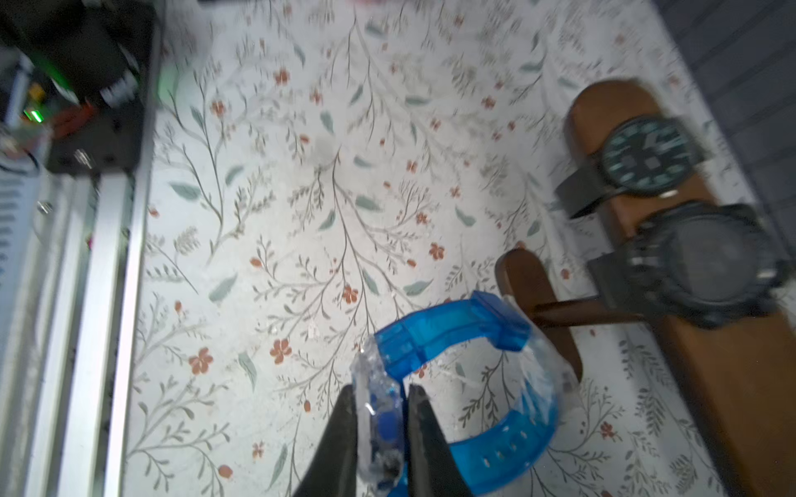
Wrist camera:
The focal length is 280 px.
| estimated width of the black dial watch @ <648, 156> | 3.6 cm. |
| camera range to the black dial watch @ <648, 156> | 14.6 cm. |
